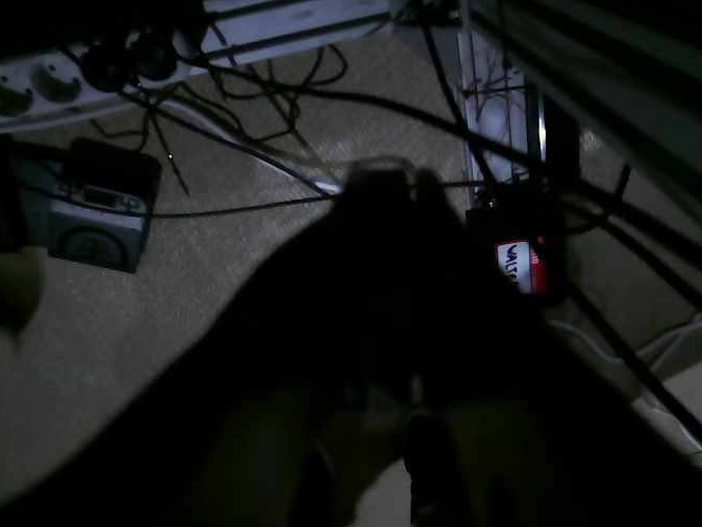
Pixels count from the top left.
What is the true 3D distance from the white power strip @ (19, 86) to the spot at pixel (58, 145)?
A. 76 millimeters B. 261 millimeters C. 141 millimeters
C. 141 millimeters
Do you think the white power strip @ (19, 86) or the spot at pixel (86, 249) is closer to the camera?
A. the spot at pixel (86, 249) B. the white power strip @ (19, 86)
B. the white power strip @ (19, 86)
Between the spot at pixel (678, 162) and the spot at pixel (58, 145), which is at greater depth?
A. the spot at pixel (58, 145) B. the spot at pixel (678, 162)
A. the spot at pixel (58, 145)
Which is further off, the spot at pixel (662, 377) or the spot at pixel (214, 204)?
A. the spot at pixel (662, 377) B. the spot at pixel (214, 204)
A. the spot at pixel (662, 377)
